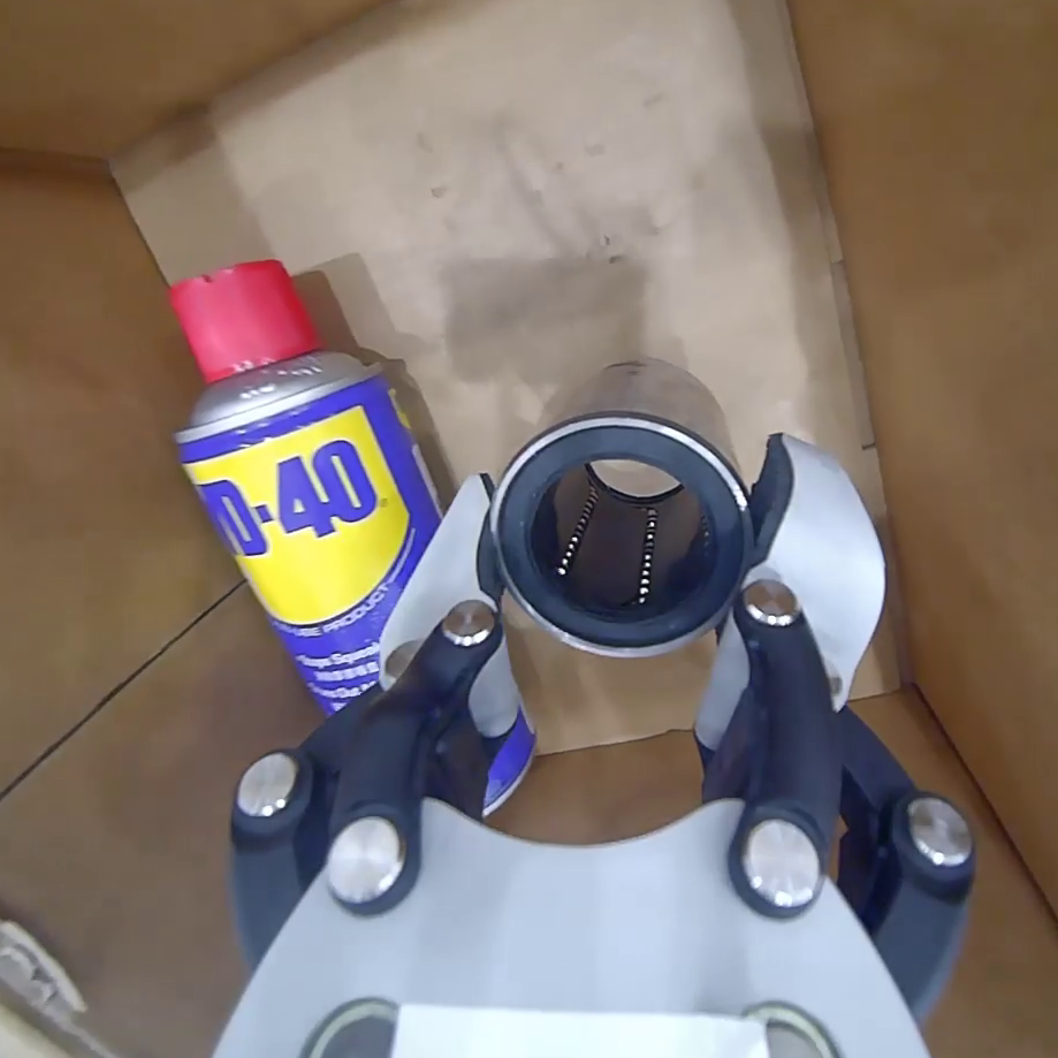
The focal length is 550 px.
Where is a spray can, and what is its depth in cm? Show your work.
Location: (298, 450)
Endpoints: (212, 520), (405, 418)
Apparent span = √((405 − 212)² + (520 − 418)²) = 218 px
Physical span ≈ 5.9 cm
Distance = focal length × physical span ÷ apparent span = 550 × 5.9 ÷ 218 = 14.9 cm
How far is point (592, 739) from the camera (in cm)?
25.5
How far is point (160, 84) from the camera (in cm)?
14.3
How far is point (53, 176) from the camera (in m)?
0.154
